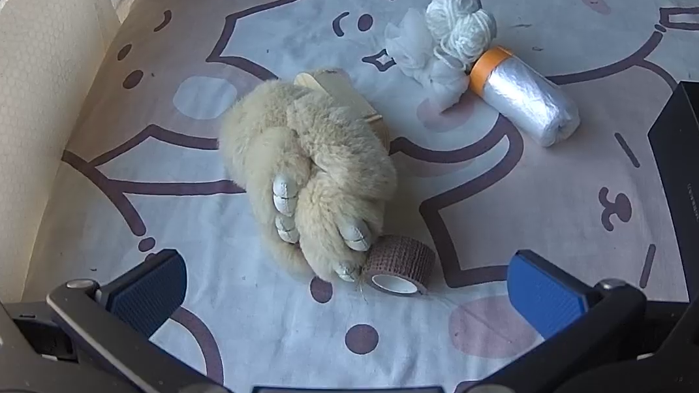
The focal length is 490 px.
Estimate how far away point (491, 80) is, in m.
0.37
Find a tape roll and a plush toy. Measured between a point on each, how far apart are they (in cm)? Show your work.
Tape roll: pixel (402, 266), depth: about 28.0 cm
Plush toy: pixel (312, 168), depth: about 28.8 cm
Difference in the image plane: about 7.8 cm
Depth difference = 28.8 - 28.0 = 0.8 cm
Straight-line distance = sqrt(difference in the image plane^2 + depth difference^2) = sqrt(7.8^2 + 0.8^2) = 7.8 cm
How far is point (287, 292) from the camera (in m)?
0.32
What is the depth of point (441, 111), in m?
0.39
